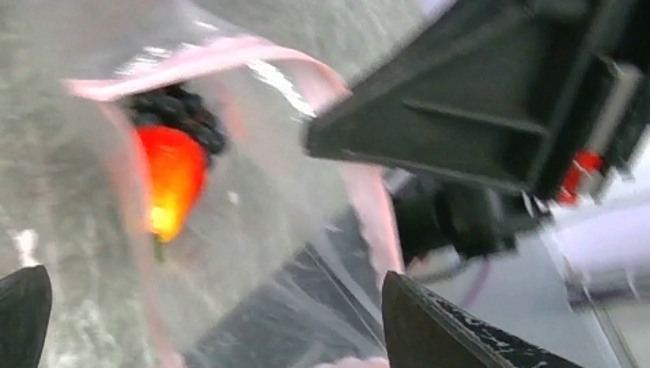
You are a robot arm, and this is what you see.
[request] I want to know how far the point at (124, 276) is from the camera.
[A] 100 mm
[B] 199 mm
[C] 398 mm
[reply] [C]
[request] What's the z-distance of the point at (271, 306) from the camera?
[A] 877 mm
[B] 263 mm
[C] 480 mm
[reply] [C]
[request] Which of the point at (2, 2) and the point at (234, 59) is the camera farther from?
[A] the point at (2, 2)
[B] the point at (234, 59)
[reply] [A]
[request] I want the one farther from the camera, the point at (596, 175) or the point at (42, 65).
[A] the point at (42, 65)
[B] the point at (596, 175)
[reply] [A]
[request] Checking: how far is the point at (227, 344) from my camera right now?
[A] 89 mm
[B] 441 mm
[C] 259 mm
[D] 152 mm
[reply] [B]
[request] Roughly how far is the point at (271, 306) from the point at (42, 65) in the actual scene?
[A] 256 mm
[B] 117 mm
[C] 1222 mm
[D] 560 mm
[reply] [A]
